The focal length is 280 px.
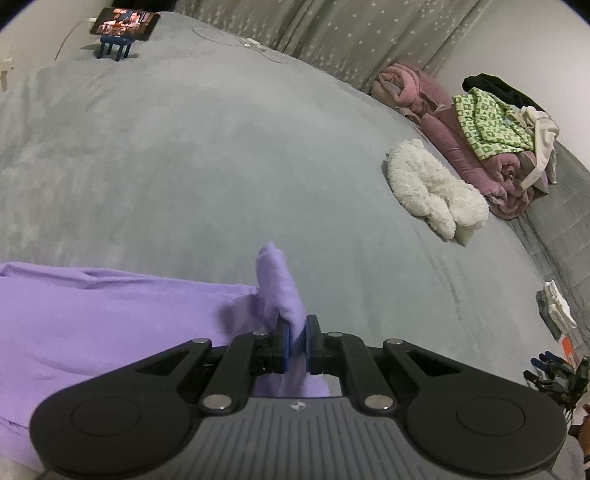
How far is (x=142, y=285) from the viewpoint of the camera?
177 mm

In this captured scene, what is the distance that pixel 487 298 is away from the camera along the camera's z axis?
0.48 meters

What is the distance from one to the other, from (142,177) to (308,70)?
100.1 centimetres

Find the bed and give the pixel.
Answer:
[221,167]

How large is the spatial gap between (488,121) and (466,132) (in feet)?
0.51

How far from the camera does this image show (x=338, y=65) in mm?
1853

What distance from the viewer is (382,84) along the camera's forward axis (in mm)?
1872

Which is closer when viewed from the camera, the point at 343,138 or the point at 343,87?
the point at 343,138

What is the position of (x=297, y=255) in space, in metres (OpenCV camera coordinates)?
(0.001, -0.001, 0.283)

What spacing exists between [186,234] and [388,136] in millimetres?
810

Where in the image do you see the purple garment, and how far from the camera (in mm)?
[92, 317], 140 mm

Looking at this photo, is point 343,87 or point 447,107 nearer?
point 343,87

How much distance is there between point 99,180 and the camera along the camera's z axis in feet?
0.69

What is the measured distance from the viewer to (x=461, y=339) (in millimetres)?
346

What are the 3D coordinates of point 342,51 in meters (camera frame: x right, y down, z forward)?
(0.366, -1.644, 1.748)

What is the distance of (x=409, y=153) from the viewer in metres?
0.54

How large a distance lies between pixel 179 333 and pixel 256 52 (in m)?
1.03

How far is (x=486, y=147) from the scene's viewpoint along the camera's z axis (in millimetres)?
956

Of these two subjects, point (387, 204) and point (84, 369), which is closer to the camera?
point (84, 369)
